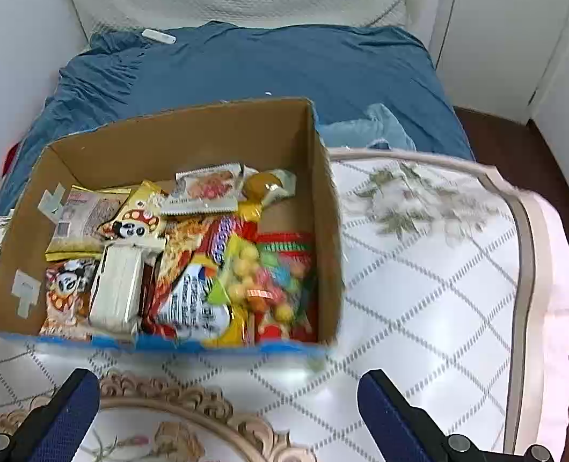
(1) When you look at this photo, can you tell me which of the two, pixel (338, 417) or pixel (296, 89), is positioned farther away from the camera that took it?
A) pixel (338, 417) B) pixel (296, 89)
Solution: B)
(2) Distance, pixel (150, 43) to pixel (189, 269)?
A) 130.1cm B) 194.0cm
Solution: A)
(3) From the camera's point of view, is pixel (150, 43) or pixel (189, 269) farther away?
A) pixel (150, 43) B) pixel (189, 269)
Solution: A)
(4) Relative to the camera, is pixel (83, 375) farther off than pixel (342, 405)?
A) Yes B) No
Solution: B)
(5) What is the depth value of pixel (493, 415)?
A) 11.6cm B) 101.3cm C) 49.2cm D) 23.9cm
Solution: D)
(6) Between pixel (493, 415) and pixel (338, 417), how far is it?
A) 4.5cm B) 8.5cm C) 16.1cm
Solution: C)
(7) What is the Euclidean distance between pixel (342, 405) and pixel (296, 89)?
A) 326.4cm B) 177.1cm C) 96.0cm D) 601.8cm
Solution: C)
